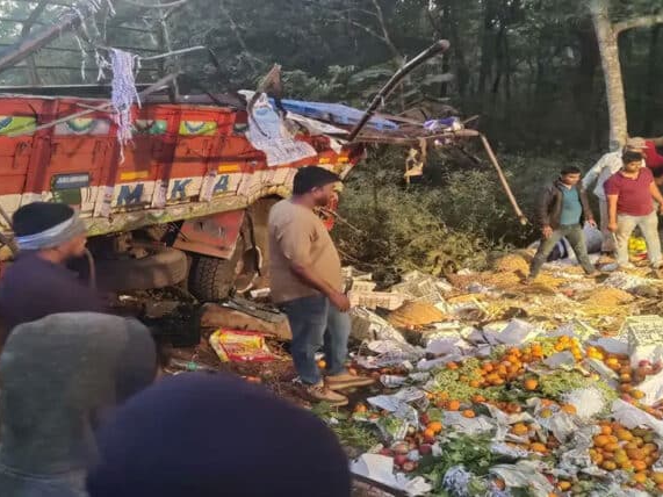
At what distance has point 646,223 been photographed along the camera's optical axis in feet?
26.2

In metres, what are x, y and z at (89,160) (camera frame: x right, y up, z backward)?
(-1.92, 0.70, -5.29)

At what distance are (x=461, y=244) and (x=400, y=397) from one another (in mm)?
4443

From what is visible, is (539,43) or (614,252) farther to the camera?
(539,43)

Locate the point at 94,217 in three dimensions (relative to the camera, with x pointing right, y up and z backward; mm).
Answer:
(-1974, 257, -5542)

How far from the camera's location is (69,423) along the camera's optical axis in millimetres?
1768

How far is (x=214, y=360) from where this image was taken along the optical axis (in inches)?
230

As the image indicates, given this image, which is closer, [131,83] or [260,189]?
[131,83]

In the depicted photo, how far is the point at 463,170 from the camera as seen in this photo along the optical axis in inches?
485

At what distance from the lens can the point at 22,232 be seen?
248cm

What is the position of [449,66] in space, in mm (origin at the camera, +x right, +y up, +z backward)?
(3711, 5690, -20606)

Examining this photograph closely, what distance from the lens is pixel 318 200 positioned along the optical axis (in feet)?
14.7

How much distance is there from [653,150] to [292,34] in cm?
905

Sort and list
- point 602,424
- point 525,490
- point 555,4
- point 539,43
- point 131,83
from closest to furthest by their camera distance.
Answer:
point 525,490, point 602,424, point 131,83, point 555,4, point 539,43

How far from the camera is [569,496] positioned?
3.55 meters

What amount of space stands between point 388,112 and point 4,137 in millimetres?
9487

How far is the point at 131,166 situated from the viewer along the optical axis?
567 centimetres

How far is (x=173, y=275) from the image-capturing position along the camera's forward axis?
21.0ft

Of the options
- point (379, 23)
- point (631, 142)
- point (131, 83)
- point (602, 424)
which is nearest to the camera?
point (602, 424)

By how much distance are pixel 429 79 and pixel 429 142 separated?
16.6 ft

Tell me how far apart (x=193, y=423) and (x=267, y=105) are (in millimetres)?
6174

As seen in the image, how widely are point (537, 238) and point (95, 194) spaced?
7.07 m

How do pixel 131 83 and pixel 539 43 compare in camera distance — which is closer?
pixel 131 83
